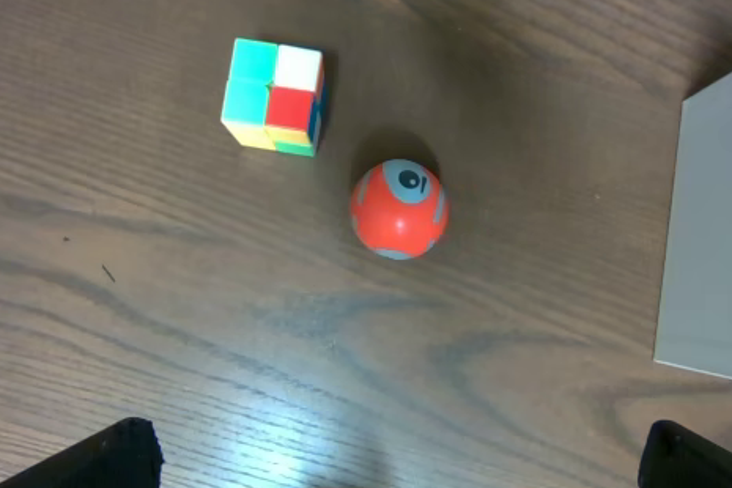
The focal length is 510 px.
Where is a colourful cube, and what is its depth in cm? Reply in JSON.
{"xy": [274, 92], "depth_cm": 28.8}
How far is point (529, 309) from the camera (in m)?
0.343
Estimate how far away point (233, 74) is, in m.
0.287
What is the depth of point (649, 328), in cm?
34.8
